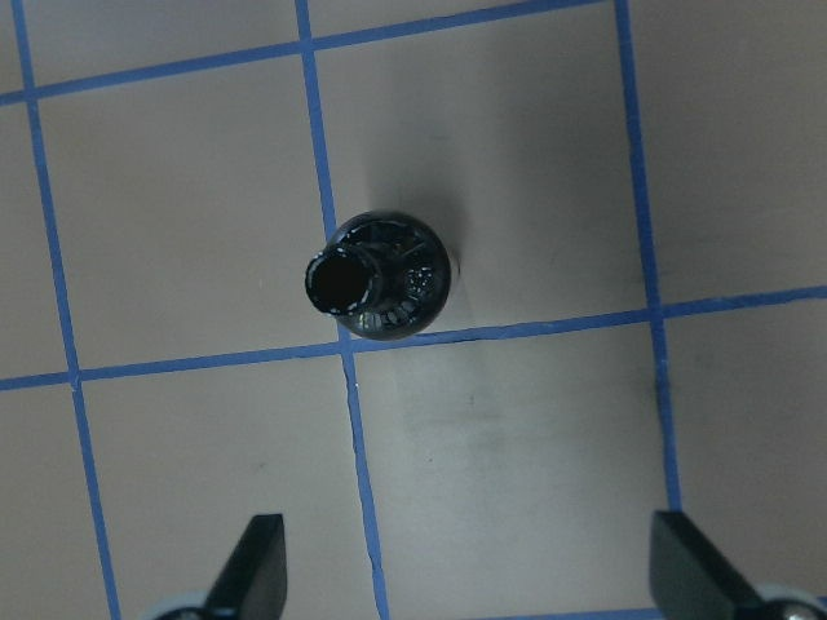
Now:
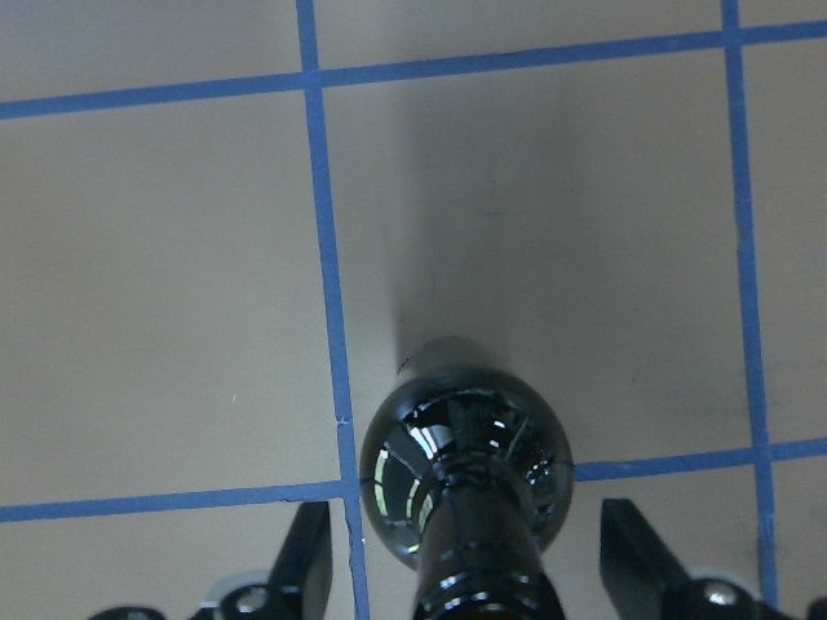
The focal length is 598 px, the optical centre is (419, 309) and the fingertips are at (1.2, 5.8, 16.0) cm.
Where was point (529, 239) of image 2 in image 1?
[470, 155]
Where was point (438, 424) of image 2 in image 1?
[362, 241]
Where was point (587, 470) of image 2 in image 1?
[520, 329]
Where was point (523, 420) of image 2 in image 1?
[420, 243]
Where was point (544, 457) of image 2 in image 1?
[429, 266]
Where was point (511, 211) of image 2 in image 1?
[456, 135]
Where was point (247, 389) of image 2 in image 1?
[270, 276]
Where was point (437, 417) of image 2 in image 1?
[363, 238]
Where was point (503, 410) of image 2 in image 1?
[409, 235]
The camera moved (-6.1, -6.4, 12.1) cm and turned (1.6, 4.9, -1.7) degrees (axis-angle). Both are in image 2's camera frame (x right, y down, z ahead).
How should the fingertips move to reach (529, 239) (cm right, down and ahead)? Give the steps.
Match in image 1: (470, 155)
Lens distortion: small
Corrected for the turn = (470, 155) rotated by (-1.6, -4.9, 1.7) degrees = (423, 174)
Disparity in x = 423 - 529 = -106 px
Pixels from centre = 423 - 419 = 4 px
Depth = (focal length * move right - pixels from centre * move ahead) / disparity = (598 * (-6.1) - 4 * 12.1) / (-106) = (-3647.8 - 48.4) / (-106) = -3696.2 / (-106) = 34.9 cm
Right of the camera = (x - centre x) * depth / focal length = (529 - 419) * 34.9 / 598 = 6.4 cm
Down from the camera = (y - centre y) * depth / focal length = (239 - 309) * 34.9 / 598 = -4.1 cm
From the fingertips = (right, down, depth) - fingertips = (6.4, -4.1, 34.9) - (1.2, 5.8, 16.0) = (5.2, -9.9, 18.9) cm
Between the fingers? no
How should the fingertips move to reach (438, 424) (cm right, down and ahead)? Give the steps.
Match in image 1: (362, 241)
Lens distortion: small
Corrected for the turn = (362, 241) rotated by (-1.6, -4.9, 1.7) degrees = (312, 255)
Disparity in y = 255 - 424 = -169 px
Pixels from centre = 255 - 309 = -54 px
Depth = (focal length * move down - pixels from centre * move ahead) / disparity = (598 * (-6.4) - (-54) * 12.1) / (-169) = (-3827.2 - (-653.4)) / (-169) = -3173.8 / (-169) = 18.8 cm
Right of the camera = (x - centre x) * depth / focal length = (438 - 419) * 18.8 / 598 = 0.6 cm
Down from the camera = (y - centre y) * depth / focal length = (424 - 309) * 18.8 / 598 = 3.6 cm
From the fingertips = (right, down, depth) - fingertips = (0.6, 3.6, 18.8) - (1.2, 5.8, 16.0) = (-0.6, -2.2, 2.8) cm
Between the fingers? no
